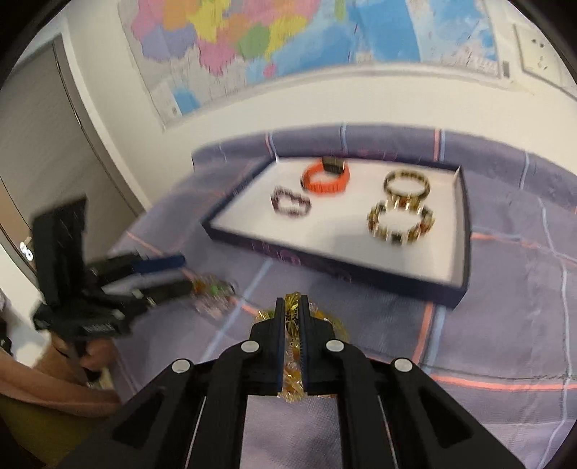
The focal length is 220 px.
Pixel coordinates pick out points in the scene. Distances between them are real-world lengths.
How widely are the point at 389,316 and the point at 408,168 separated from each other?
0.202 m

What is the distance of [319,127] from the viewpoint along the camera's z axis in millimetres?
370

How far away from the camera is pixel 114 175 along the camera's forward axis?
3.293ft

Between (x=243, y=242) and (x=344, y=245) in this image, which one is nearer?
(x=344, y=245)

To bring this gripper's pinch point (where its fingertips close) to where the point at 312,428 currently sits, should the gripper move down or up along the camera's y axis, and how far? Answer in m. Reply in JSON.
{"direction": "down", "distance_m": 0.086}

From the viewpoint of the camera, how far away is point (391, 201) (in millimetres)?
231

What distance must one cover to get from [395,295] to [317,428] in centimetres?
11.9

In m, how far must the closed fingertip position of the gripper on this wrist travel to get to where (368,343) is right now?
0.068

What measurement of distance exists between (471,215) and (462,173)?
0.172ft

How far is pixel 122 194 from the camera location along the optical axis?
3.563ft

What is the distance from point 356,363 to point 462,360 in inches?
4.56

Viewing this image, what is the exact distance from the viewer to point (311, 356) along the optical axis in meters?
0.077

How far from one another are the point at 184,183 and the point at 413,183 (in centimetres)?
49.3

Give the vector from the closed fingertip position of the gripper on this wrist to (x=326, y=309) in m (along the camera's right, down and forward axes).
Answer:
(0.029, 0.013, 0.049)

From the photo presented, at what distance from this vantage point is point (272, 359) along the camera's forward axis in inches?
2.97

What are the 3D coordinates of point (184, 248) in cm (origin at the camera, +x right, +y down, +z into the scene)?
(-15.6, -0.2, 30.1)

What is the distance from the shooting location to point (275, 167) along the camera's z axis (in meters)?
0.361

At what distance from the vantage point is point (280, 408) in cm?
13.0

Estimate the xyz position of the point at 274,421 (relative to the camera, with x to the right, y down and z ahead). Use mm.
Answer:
(-11, 124, 124)

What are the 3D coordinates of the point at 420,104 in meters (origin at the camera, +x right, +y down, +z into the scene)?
(0.206, -0.229, 0.247)

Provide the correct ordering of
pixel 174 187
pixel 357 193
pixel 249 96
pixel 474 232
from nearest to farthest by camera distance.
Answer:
1. pixel 474 232
2. pixel 357 193
3. pixel 249 96
4. pixel 174 187

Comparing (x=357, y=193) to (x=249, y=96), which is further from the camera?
(x=249, y=96)

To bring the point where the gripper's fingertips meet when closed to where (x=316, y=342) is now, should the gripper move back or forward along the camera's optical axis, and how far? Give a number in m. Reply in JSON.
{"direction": "back", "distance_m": 0.045}

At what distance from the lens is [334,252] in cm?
21.4

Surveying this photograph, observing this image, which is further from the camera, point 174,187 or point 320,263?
point 174,187

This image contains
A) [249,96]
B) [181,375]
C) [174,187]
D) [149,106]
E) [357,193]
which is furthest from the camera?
[149,106]

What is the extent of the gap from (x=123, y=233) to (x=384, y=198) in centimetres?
150.3
